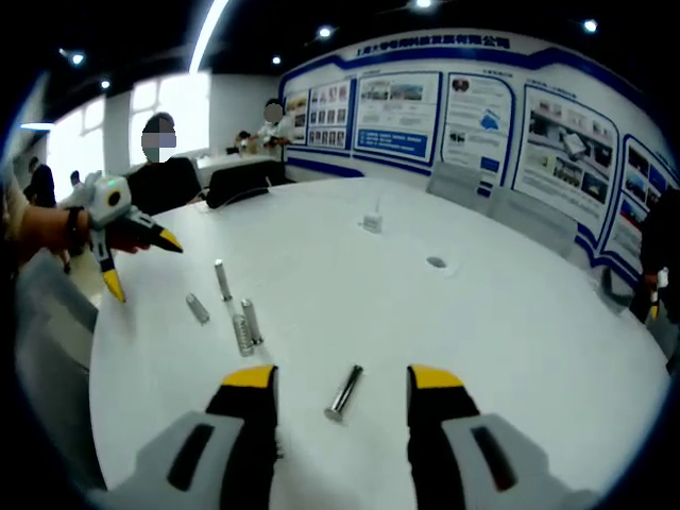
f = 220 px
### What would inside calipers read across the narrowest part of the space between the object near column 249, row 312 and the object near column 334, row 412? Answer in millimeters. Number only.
98

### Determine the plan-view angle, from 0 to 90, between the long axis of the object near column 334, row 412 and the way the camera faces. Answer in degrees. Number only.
20

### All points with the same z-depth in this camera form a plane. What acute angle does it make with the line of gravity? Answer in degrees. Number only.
30

